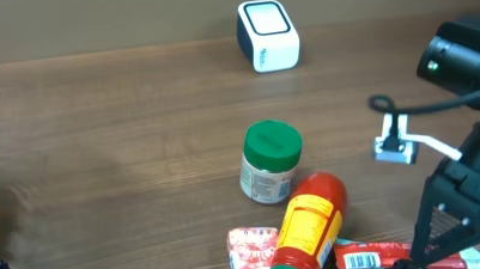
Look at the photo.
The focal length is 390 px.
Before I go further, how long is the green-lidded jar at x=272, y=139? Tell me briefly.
Approximately 10.0 cm.
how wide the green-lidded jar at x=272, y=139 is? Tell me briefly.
Somewhere near 6.1 cm.
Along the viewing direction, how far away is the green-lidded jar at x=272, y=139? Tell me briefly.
Looks like 44.8 cm.
